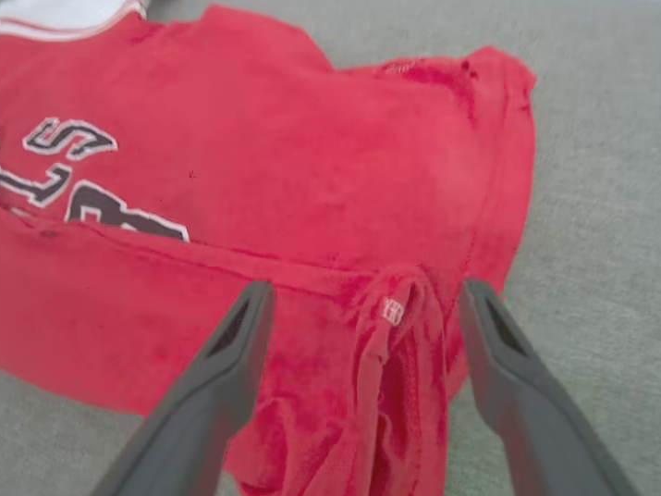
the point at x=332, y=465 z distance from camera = 14.7 cm.
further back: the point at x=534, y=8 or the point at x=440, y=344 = The point at x=534, y=8.
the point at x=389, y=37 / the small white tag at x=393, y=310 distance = 20.3 cm.
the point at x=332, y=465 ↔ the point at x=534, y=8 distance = 28.9 cm.
